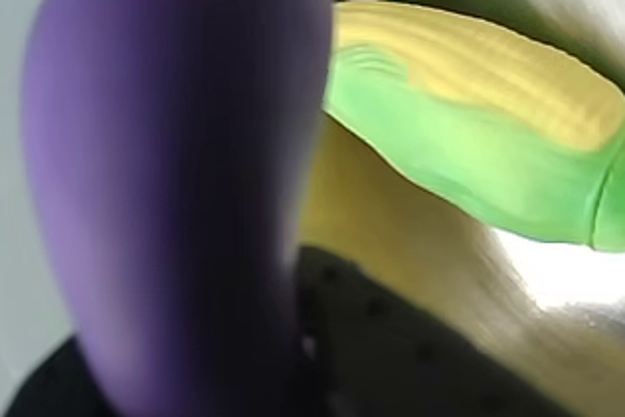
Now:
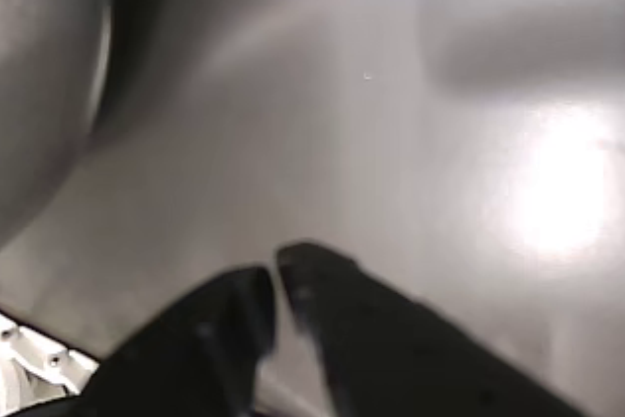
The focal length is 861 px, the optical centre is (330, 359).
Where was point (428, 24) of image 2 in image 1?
out of view
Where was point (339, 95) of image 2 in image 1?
out of view
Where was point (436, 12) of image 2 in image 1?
out of view
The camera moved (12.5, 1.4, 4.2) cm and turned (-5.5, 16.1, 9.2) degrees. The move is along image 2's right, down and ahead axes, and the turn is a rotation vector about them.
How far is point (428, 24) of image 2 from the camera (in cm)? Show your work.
In image 1: out of view, so can't triangulate
Estimated depth ≈ 12.1 cm
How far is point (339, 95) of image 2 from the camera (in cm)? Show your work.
In image 1: out of view, so can't triangulate
Estimated depth ≈ 14.2 cm
